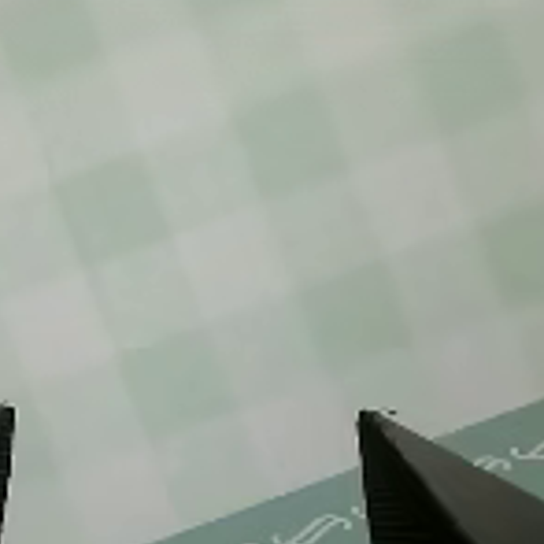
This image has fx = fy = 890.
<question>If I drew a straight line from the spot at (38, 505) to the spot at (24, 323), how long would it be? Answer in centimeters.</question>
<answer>Estimated: 7.4 centimeters.</answer>
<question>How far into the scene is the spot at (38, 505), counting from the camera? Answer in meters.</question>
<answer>Maybe 0.351 meters.</answer>
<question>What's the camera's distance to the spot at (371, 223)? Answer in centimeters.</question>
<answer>About 36.8 centimeters.</answer>
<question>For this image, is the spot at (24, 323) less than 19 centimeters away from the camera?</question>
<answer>No.</answer>
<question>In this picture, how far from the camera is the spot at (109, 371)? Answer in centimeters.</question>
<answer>Around 35.6 centimeters.</answer>
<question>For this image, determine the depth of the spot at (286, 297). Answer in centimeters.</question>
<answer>Depth: 36.3 centimeters.</answer>
